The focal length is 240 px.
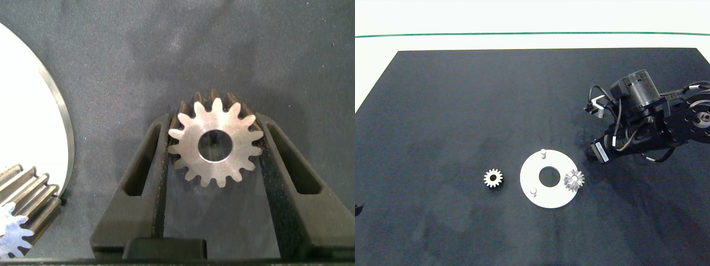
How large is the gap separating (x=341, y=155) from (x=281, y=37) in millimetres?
72

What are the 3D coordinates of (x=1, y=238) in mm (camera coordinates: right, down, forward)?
(-84, 51, 119)

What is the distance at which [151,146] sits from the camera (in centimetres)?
10.1

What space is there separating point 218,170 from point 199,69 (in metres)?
0.050

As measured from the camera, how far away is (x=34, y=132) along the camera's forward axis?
5.03 inches

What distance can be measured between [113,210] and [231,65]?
8.3 centimetres

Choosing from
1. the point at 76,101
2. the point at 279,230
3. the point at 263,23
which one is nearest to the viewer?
the point at 279,230

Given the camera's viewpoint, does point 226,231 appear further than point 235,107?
Yes

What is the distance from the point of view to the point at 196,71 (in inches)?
4.61

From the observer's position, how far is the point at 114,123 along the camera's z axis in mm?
130

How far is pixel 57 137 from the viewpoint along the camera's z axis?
0.128m

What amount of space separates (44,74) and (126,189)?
0.080m

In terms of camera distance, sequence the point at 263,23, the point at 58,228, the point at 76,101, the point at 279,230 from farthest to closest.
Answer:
the point at 58,228
the point at 76,101
the point at 263,23
the point at 279,230

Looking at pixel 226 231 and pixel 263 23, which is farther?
pixel 226 231

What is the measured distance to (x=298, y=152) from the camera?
0.291 ft

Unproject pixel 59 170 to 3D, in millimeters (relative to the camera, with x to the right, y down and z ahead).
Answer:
(-65, 21, 135)

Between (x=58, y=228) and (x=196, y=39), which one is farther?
(x=58, y=228)

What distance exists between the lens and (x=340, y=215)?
6.6cm

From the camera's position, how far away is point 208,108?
106 mm

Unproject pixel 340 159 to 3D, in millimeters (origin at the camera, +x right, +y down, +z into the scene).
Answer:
(89, 14, 126)

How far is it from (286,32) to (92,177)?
0.128m

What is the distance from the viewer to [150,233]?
2.60 inches
